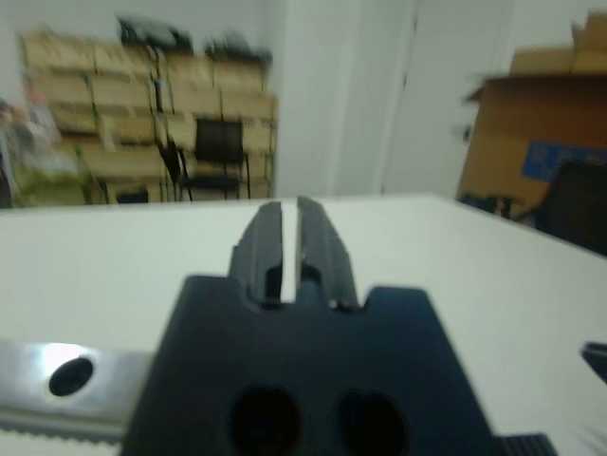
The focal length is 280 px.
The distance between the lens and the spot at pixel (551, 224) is 114 cm.
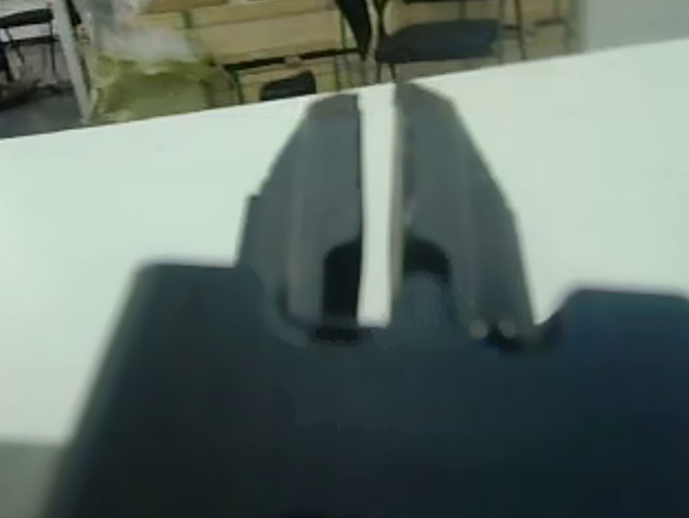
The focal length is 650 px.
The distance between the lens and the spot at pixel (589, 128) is 52 cm.
